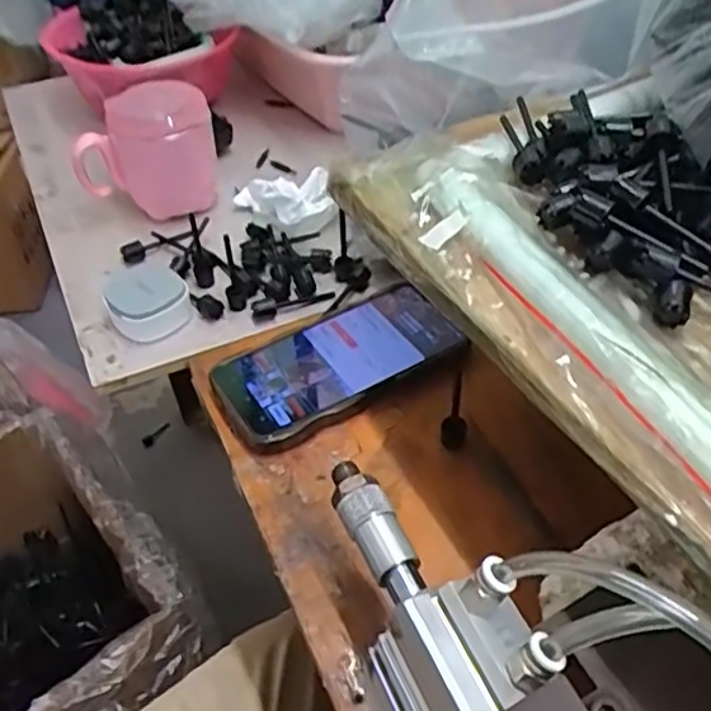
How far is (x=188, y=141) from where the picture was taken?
1.882ft

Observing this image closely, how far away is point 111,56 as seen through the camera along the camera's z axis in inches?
25.50

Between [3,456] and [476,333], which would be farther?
[3,456]

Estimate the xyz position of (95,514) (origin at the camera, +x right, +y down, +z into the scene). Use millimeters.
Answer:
(-262, 161, 731)

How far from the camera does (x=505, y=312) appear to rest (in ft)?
1.055

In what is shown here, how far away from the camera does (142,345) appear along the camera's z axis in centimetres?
51.1

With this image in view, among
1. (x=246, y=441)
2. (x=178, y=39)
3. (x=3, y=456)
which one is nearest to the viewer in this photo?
(x=246, y=441)

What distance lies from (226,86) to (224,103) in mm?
17

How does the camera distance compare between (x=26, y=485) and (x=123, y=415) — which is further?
(x=123, y=415)

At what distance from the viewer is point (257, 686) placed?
0.504 m

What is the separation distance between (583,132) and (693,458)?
19.4 centimetres

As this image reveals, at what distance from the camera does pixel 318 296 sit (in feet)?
1.773

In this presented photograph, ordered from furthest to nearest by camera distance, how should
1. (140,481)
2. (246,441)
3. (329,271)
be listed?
(140,481) → (329,271) → (246,441)

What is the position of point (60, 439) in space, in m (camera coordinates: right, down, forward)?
(-0.321, 0.092, 0.788)

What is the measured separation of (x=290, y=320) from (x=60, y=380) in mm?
645

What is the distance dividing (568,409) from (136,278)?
35.6 cm

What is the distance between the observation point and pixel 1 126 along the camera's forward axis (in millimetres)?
1234

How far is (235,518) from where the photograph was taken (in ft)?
4.461

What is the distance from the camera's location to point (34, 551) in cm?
87.7

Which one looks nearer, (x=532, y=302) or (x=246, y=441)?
(x=532, y=302)

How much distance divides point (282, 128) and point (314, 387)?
1.199 feet

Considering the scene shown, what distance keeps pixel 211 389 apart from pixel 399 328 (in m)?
0.132

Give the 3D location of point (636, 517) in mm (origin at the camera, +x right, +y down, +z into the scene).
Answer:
(134, 77, 346)
